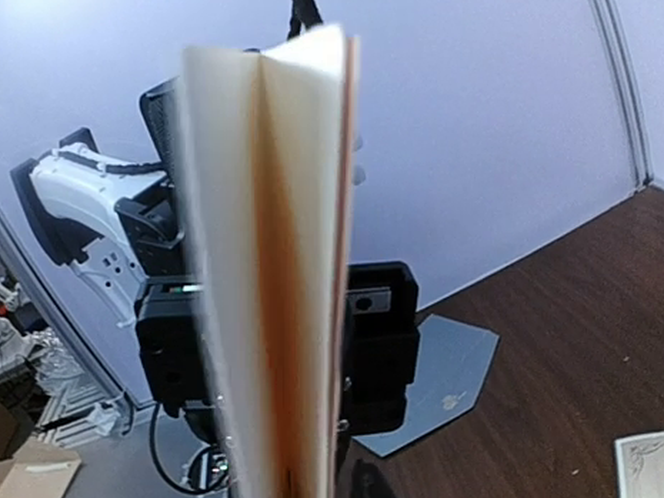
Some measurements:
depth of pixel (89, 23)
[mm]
About 544 mm from the camera.
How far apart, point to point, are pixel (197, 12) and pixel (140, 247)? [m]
Roughly 0.429 m.
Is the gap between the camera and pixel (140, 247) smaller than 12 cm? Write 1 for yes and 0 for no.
0
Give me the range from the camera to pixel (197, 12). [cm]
It's 56.8 cm away.
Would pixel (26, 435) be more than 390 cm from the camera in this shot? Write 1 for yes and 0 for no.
0
